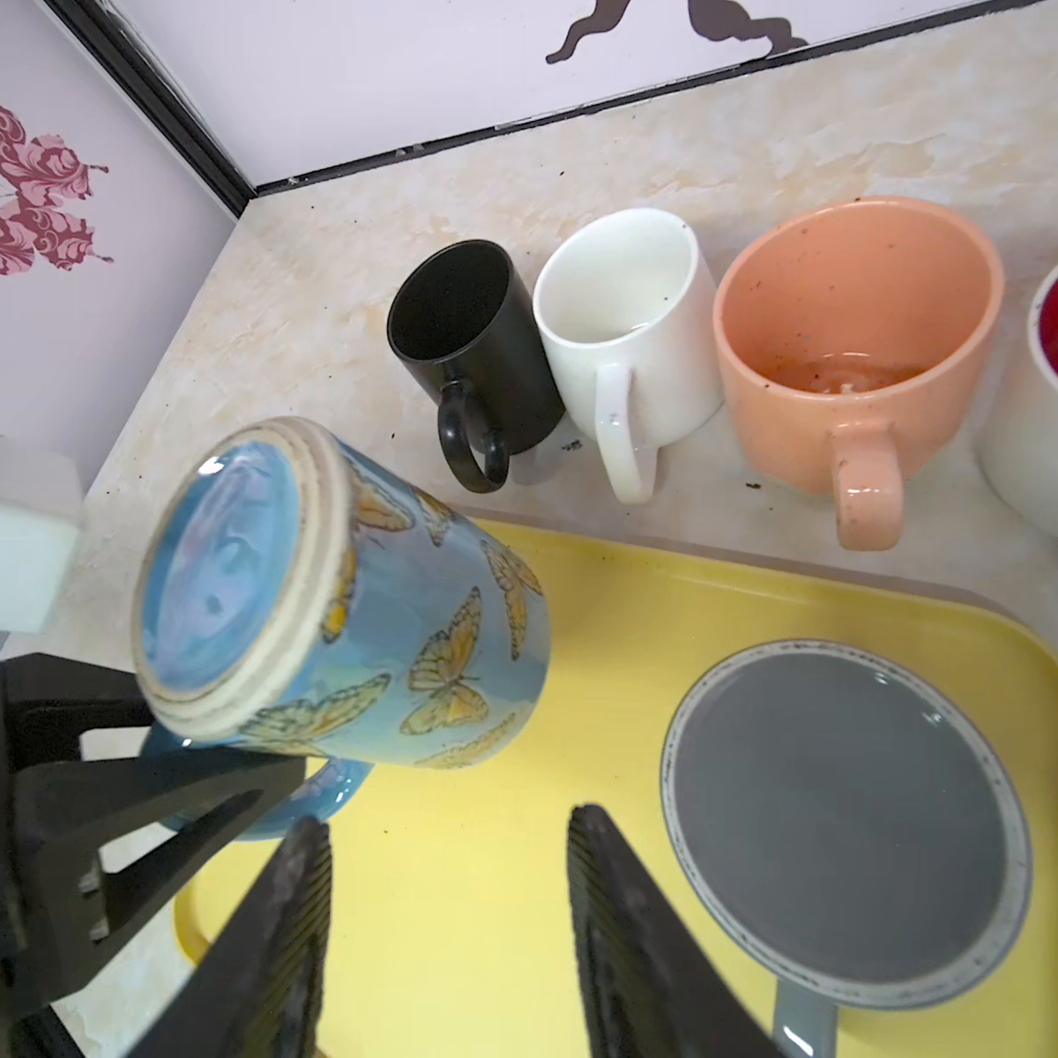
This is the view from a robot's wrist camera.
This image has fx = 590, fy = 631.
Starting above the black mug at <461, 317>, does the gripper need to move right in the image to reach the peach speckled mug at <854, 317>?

yes

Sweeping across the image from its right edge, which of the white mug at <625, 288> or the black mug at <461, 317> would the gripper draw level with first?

the white mug

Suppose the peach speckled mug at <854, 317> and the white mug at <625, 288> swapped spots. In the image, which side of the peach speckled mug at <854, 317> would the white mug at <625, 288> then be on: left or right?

right

